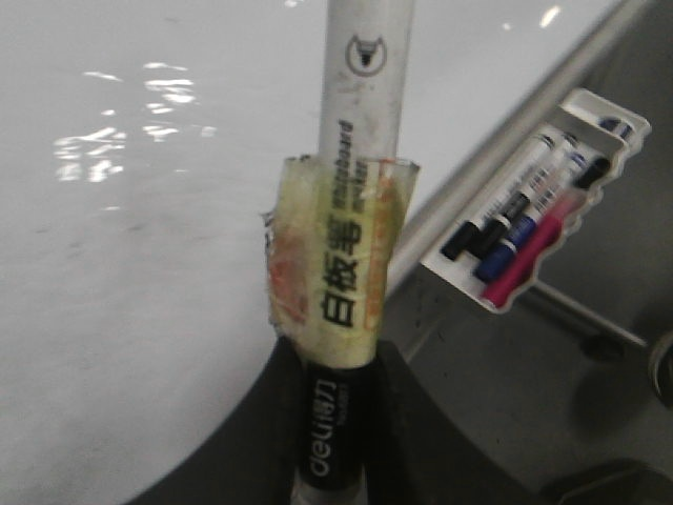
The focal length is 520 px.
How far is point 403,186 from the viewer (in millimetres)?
90

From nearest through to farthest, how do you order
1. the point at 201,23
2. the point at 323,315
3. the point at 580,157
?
the point at 323,315, the point at 201,23, the point at 580,157

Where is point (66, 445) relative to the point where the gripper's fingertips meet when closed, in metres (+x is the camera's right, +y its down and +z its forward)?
(-0.088, 0.037, 0.055)

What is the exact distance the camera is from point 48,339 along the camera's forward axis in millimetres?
177

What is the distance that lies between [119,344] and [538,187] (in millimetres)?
348

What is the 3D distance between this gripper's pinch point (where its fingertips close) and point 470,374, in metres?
1.04

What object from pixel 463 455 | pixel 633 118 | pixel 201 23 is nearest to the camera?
pixel 463 455

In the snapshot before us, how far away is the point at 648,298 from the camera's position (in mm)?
1113

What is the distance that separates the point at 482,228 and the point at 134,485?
30.9 cm

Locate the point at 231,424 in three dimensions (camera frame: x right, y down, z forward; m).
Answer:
(-0.016, 0.029, 0.079)

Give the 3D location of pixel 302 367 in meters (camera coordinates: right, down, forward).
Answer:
(-0.007, 0.026, 0.099)

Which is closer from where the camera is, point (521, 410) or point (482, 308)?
point (482, 308)

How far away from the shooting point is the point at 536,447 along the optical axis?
1.01 m

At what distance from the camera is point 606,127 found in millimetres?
517

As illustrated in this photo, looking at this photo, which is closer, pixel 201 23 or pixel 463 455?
pixel 463 455

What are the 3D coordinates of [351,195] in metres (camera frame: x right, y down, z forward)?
(0.002, -0.006, 0.088)

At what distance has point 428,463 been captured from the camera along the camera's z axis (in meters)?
0.07

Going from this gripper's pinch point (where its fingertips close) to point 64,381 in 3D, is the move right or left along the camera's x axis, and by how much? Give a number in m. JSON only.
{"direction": "left", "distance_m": 0.091}

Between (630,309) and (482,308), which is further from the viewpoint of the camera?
(630,309)

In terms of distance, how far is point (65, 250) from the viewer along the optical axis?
187mm

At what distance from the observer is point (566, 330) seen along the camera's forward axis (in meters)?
1.11

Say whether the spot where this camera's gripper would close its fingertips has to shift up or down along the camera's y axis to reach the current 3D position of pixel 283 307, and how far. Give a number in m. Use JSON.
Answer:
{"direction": "up", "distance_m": 0.018}

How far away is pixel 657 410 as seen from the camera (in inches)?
39.82

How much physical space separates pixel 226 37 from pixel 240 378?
14.6 cm

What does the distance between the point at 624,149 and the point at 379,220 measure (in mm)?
417

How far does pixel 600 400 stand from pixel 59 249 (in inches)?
43.38

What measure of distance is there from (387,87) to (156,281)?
0.14 metres
